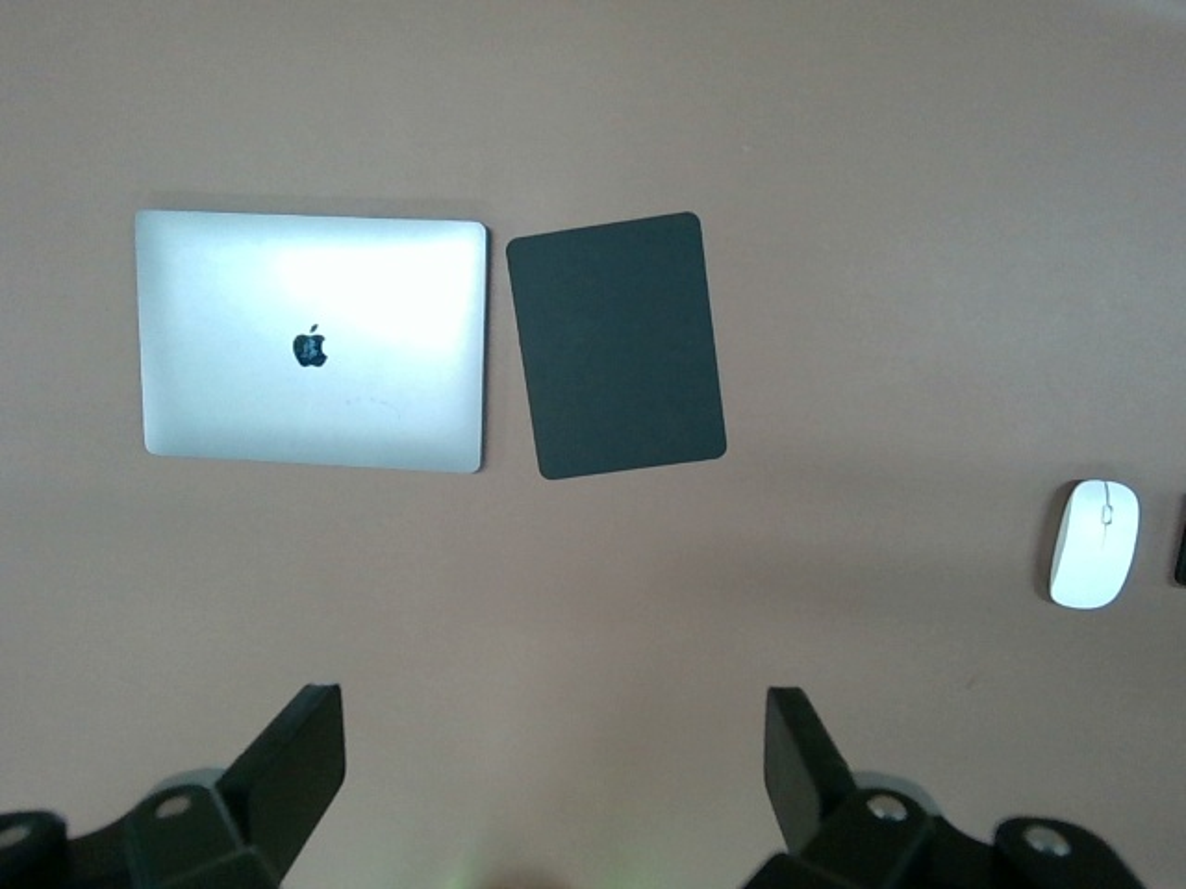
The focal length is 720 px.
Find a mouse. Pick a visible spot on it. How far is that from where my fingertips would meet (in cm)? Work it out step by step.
Where the fingertips would meet: at (553, 723), depth ≈ 16.4 cm
Mouse: at (1097, 536), depth ≈ 59.9 cm
Forward = object depth − fingertip depth = 59.9 − 16.4 = 43.5 cm
Right of the fingertips ≈ 43.0 cm
Down from the fingertips ≈ 0.8 cm
Straight-line distance = √(forward² + right² + down²) = √(43.5² + 43.0² + 0.8²) = 61.2 cm
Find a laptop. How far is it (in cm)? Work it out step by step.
Position in the image: (306, 338)
Edge pixels: (139, 335), (482, 347)
Apparent size = √((482 − 139)² + (347 − 335)²) = 343 px
Actual size ≈ 30.3 cm
Distance from the camera = focal length × actual size ÷ apparent size = 720 × 30.3 ÷ 343 = 63.6 cm
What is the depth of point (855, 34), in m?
0.570
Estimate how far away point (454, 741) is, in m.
0.671
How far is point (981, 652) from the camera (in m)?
0.640
